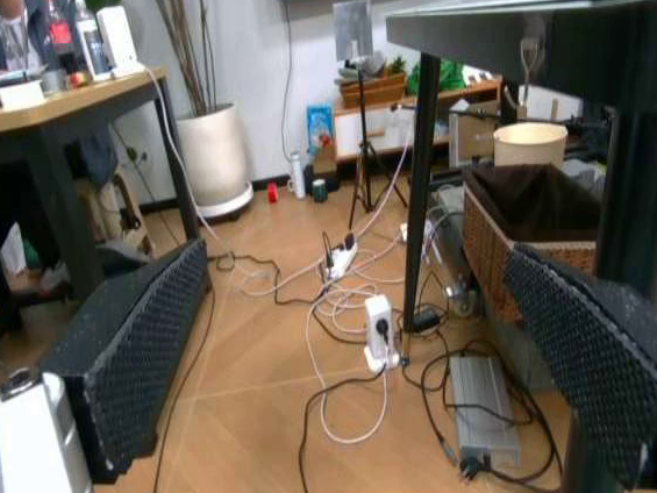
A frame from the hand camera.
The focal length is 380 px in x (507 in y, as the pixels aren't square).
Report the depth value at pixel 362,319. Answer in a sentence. From the lens, pixel 362,319 is about 1.41 metres away.
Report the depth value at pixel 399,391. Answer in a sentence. From the lens, pixel 399,391 is about 1.12 metres away.
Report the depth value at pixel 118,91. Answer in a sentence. From the lens, pixel 118,91 is about 1.10 metres away.
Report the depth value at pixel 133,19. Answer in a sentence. From the lens, pixel 133,19 is about 2.37 metres away.
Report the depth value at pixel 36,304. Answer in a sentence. From the lens, pixel 36,304 is about 1.72 metres away.
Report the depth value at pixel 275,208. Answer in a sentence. From the lens, pixel 275,208 is about 2.40 metres away.
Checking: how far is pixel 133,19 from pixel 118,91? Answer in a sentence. Pixel 133,19 and pixel 118,91 are 1.60 metres apart.
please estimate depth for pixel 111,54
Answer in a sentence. The camera sees pixel 111,54 at a depth of 1.27 metres.
